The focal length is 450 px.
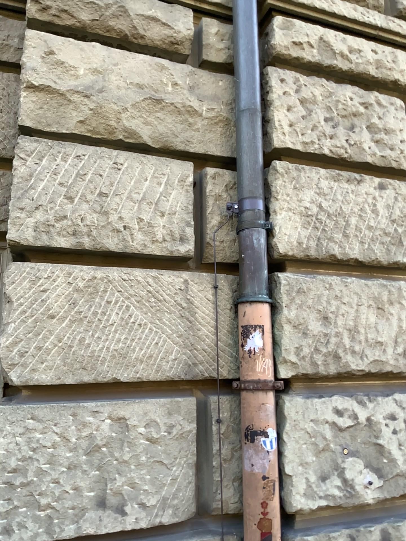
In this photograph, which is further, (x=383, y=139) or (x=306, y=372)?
(x=383, y=139)

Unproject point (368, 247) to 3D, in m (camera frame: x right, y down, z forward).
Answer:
(0.77, -0.08, 2.08)

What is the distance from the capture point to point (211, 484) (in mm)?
1770

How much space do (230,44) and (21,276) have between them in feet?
4.93

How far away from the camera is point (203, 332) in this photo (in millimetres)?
1843

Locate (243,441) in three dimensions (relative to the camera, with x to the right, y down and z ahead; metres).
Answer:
(0.16, 0.71, 1.78)

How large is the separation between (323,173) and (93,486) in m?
1.61

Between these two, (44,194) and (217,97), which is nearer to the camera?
(44,194)

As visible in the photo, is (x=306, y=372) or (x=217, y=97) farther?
(x=217, y=97)

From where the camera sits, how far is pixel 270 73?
2.11m

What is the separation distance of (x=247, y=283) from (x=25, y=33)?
1423mm

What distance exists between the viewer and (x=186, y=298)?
1839 mm

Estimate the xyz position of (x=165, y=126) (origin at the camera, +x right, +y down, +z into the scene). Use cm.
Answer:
(-17, -62, 202)

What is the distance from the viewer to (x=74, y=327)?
1.66 metres

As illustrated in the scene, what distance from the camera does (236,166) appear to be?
2.01 m

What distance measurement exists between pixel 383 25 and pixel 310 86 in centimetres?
73

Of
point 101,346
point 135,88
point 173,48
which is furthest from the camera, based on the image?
point 173,48

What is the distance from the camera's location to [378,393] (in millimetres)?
1919

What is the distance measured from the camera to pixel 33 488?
4.93 ft

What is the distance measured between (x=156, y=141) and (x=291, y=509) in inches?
63.7

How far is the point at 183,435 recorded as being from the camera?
1.74m

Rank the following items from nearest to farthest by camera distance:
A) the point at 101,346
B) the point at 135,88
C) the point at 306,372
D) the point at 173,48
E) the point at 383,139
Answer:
1. the point at 101,346
2. the point at 306,372
3. the point at 135,88
4. the point at 173,48
5. the point at 383,139

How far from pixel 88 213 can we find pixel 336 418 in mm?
1288
